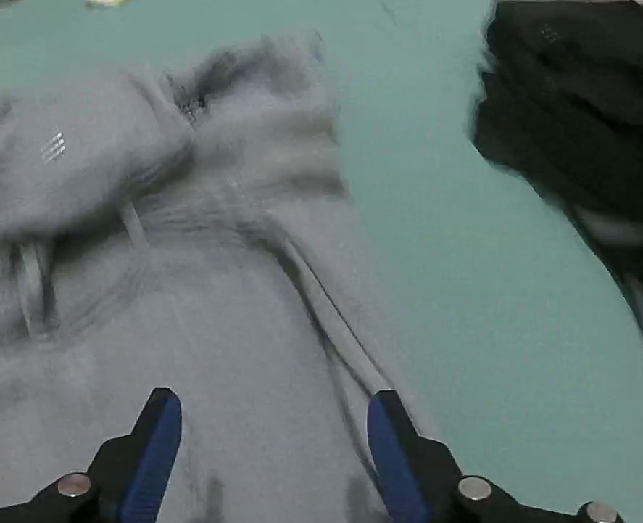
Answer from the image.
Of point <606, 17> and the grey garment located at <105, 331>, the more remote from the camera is point <606, 17>.
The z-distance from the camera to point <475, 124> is 0.372 m.
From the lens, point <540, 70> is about 0.349 m away.
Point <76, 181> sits 0.241 m from the camera.
